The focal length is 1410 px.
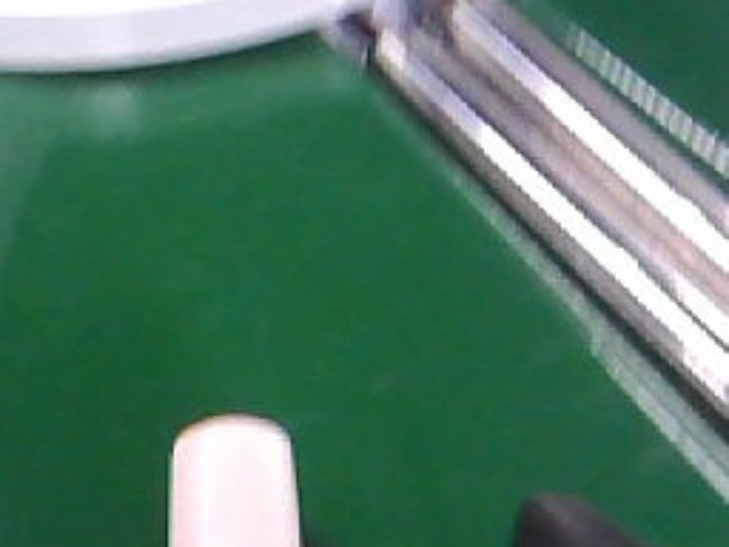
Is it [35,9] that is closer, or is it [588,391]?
[588,391]

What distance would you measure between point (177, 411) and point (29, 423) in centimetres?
5.4

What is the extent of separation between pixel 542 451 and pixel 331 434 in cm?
7.4

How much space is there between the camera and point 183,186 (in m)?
0.58

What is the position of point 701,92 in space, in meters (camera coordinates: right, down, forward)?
(0.149, -0.081, 0.658)

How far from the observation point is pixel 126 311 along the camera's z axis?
0.54 m

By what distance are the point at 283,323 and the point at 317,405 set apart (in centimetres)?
4.0

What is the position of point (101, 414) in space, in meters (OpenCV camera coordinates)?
(-0.095, 0.051, 0.503)

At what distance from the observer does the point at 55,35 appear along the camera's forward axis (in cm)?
60.4

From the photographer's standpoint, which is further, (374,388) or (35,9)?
(35,9)

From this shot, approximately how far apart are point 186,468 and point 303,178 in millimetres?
195

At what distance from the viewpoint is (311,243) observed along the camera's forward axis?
569 mm

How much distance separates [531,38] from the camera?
26.44 inches

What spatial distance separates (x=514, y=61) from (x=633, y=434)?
0.21 meters

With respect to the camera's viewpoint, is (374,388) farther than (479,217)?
No

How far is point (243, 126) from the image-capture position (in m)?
0.61

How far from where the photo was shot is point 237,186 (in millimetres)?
586

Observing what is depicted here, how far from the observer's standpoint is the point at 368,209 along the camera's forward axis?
0.59 metres

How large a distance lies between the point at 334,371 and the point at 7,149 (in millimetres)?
176

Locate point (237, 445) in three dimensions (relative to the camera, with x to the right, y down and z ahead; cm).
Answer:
(-3.8, 5.3, 43.0)

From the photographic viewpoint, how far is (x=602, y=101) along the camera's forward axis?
2.119 feet
